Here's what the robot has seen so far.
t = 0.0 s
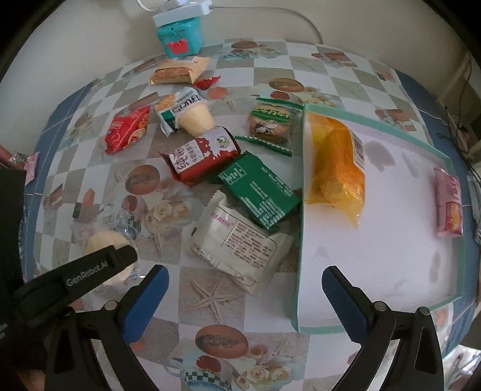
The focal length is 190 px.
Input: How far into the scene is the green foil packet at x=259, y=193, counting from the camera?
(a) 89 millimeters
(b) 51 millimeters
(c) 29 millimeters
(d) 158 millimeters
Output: (d) 158 millimeters
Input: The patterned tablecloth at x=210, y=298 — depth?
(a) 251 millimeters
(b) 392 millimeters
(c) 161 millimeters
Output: (c) 161 millimeters
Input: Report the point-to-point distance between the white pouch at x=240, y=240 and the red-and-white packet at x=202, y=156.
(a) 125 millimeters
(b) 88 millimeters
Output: (b) 88 millimeters
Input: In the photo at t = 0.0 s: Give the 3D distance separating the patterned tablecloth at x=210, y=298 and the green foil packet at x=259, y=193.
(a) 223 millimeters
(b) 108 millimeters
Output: (b) 108 millimeters
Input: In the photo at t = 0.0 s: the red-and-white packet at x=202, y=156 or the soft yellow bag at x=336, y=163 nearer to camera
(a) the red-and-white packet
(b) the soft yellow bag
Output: (b) the soft yellow bag
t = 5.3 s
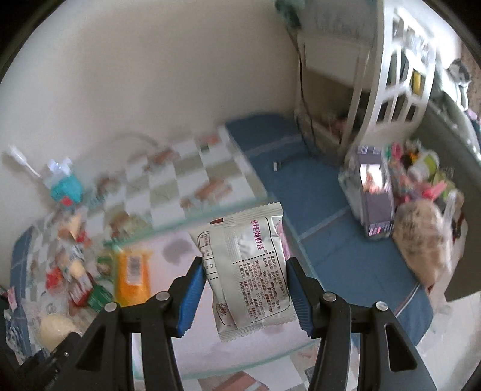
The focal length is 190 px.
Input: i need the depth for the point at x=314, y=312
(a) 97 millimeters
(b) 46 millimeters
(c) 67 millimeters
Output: (c) 67 millimeters
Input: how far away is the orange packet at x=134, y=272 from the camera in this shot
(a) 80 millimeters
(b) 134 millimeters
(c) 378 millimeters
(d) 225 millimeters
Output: (d) 225 millimeters
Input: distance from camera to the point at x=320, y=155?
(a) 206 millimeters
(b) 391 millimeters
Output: (b) 391 millimeters
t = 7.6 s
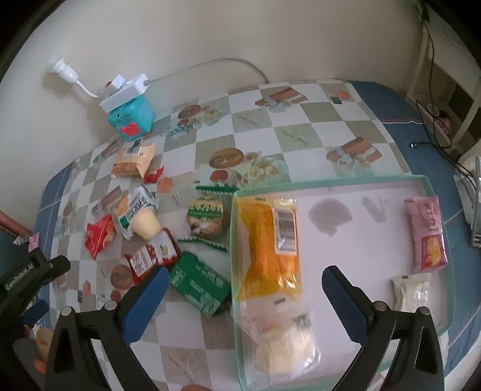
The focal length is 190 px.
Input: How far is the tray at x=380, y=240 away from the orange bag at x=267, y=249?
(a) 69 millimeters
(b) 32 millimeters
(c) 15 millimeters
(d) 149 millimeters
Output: (d) 149 millimeters
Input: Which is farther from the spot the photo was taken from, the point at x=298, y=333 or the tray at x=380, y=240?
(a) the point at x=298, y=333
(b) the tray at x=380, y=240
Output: (b) the tray at x=380, y=240
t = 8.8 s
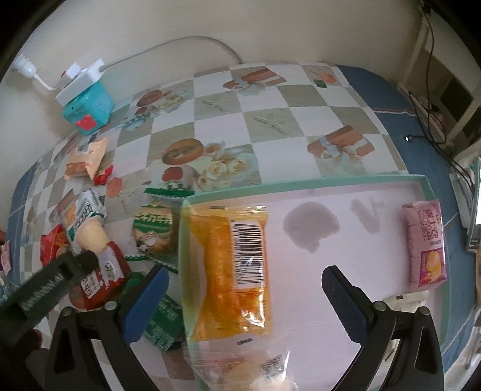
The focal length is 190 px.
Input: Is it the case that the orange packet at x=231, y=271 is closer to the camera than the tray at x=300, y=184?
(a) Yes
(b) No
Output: (a) Yes
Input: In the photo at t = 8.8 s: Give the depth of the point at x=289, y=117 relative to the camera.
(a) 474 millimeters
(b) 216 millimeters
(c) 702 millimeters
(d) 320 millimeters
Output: (b) 216 millimeters
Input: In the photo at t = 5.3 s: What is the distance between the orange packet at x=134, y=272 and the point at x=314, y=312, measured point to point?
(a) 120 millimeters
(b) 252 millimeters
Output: (b) 252 millimeters
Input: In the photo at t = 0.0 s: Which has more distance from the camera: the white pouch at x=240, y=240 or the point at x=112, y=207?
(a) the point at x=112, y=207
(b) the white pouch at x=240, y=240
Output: (a) the point at x=112, y=207
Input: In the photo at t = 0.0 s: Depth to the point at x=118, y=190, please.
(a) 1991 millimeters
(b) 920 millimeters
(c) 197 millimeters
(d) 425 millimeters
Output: (c) 197 millimeters
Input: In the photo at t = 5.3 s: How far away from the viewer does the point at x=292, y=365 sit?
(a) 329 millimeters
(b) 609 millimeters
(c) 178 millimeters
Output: (c) 178 millimeters
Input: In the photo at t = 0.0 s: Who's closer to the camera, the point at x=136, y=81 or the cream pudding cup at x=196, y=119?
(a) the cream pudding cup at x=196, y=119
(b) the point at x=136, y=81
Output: (a) the cream pudding cup at x=196, y=119
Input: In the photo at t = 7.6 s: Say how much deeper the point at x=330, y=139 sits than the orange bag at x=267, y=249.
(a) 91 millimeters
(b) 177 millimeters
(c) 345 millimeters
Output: (a) 91 millimeters
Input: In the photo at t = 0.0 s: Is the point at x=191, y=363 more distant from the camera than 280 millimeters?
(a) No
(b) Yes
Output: (a) No
